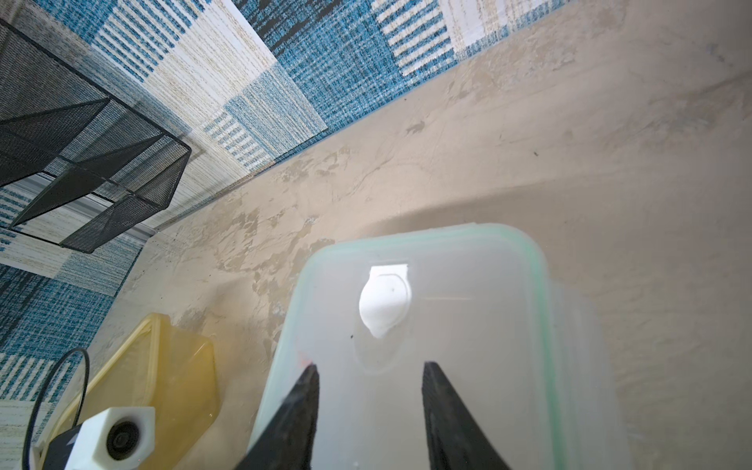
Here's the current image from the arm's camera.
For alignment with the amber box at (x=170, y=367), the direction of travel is left.
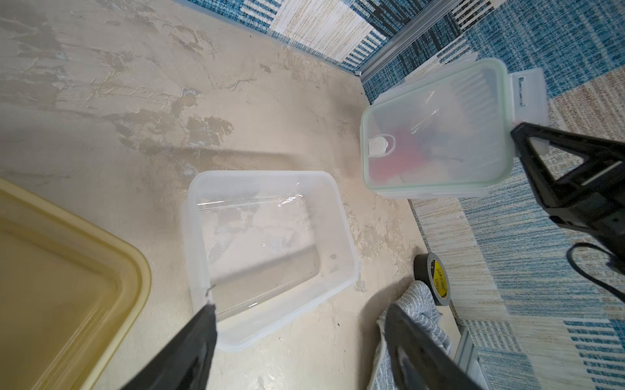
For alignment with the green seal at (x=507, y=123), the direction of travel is right.
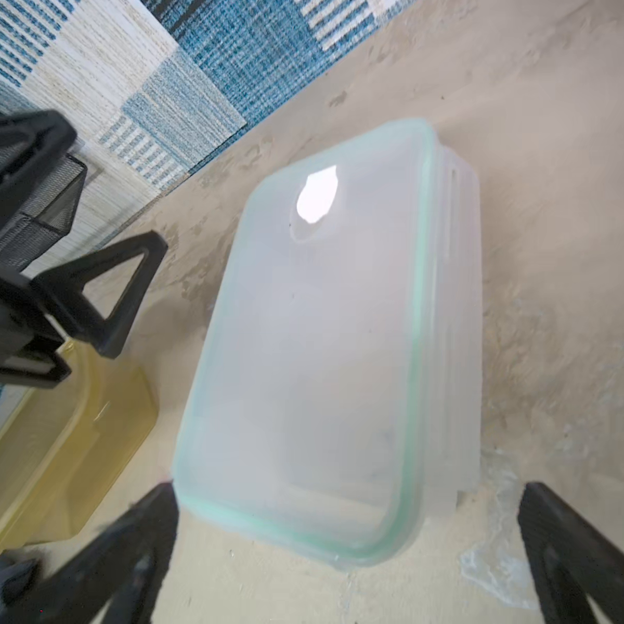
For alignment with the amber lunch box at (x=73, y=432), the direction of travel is left.
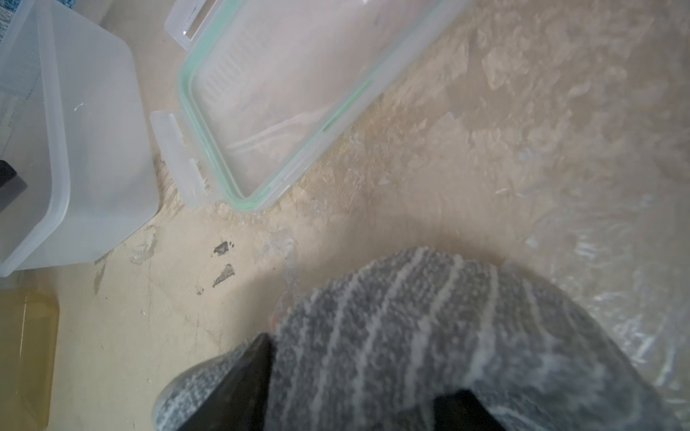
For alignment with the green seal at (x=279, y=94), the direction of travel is left.
